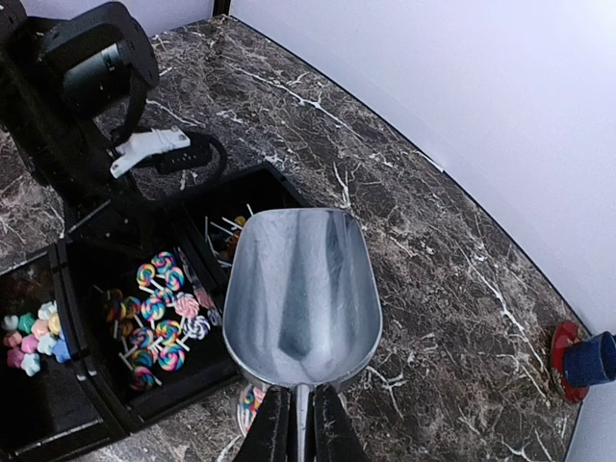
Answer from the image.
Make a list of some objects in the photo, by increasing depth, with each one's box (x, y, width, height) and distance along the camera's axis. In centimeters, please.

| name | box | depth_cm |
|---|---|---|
| pastel star candy | [20, 353, 20, 23] | 23.0 |
| pastel star candy | [21, 334, 17, 20] | 24.1 |
| pastel star candy | [37, 333, 21, 23] | 24.6 |
| swirl lollipop | [130, 366, 32, 26] | 24.9 |
| pastel star candy | [18, 313, 18, 21] | 25.3 |
| pastel star candy | [38, 300, 19, 21] | 26.6 |
| swirl lollipop | [158, 345, 27, 27] | 27.5 |
| black plastic bin | [58, 213, 180, 218] | 28.2 |
| swirl lollipop | [141, 295, 25, 34] | 29.6 |
| swirl lollipop | [175, 294, 25, 35] | 30.2 |
| swirl lollipop | [136, 264, 28, 31] | 31.7 |
| swirl lollipop | [165, 267, 19, 25] | 31.9 |
| red round base | [551, 321, 38, 82] | 44.6 |

